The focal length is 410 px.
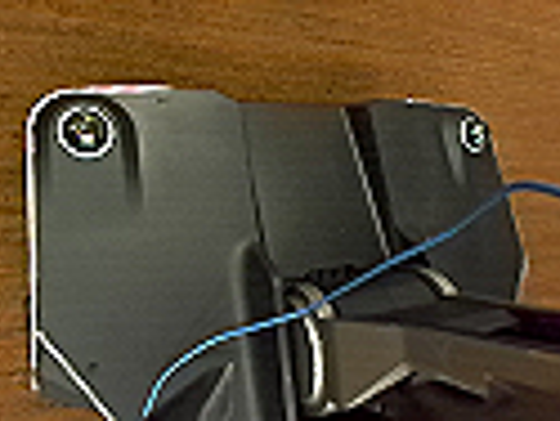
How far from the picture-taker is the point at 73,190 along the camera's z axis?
41.7cm

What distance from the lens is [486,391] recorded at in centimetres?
23.2

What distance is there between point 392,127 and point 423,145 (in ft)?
0.185

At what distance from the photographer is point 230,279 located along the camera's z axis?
44.0cm

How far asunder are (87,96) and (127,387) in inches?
11.82

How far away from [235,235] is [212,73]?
0.325m

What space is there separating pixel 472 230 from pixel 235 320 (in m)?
0.376

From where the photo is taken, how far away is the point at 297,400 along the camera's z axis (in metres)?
0.389

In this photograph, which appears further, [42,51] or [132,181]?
[42,51]

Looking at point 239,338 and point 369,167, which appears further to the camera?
point 369,167

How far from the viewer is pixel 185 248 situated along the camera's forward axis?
437 mm

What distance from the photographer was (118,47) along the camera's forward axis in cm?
68.8

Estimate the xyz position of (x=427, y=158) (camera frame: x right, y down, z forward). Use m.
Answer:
(0.216, -0.076, 0.591)

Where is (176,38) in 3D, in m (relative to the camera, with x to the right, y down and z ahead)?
(-0.170, -0.286, 0.676)

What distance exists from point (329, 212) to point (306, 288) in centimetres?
16.5

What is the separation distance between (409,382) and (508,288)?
0.367 metres

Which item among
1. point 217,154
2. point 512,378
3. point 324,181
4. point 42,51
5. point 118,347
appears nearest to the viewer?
point 512,378

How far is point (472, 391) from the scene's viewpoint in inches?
9.52

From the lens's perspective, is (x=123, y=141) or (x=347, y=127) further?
(x=347, y=127)

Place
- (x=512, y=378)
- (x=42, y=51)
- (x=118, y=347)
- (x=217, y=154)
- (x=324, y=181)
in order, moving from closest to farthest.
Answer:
(x=512, y=378) → (x=118, y=347) → (x=217, y=154) → (x=324, y=181) → (x=42, y=51)

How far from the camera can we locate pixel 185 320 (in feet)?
1.377

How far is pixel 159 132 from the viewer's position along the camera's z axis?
1.506 ft

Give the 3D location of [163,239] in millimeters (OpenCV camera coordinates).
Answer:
(-123, 31, 434)
